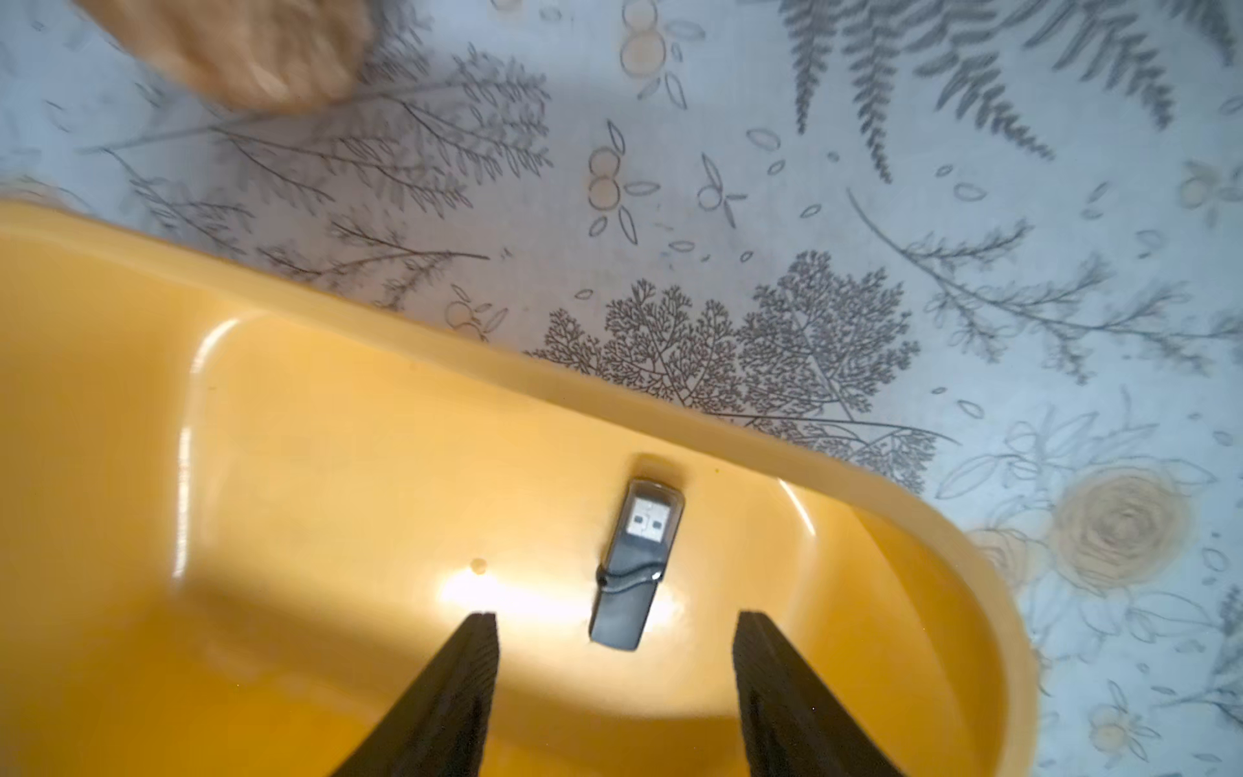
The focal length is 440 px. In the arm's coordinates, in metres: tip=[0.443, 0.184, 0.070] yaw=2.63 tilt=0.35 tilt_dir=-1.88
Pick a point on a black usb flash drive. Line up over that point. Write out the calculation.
Black usb flash drive: at (628, 575)
Going straight down, the gripper lands at: (628, 543)
Offset right in the image ≈ 0.000 m
Offset up in the image ≈ -0.009 m
Image right, in the arm's axes = (cos(yaw), sin(yaw)) = (cos(2.63), sin(2.63)) = (-0.872, 0.490)
Image up, in the arm's axes = (-sin(yaw), cos(yaw)) = (-0.490, -0.872)
Move = offset right × image right + offset up × image up = 0.000 × (-0.872, 0.490) + (-0.009) × (-0.490, -0.872) = (0.004, 0.008) m
Goal = tip + move = (0.443, 0.184) + (0.004, 0.008) = (0.447, 0.192) m
Distance to move = √(0.004² + 0.008²) = 0.009 m
Lined up before moving (within 0.02 m)? 0.009 < 0.02, so yes
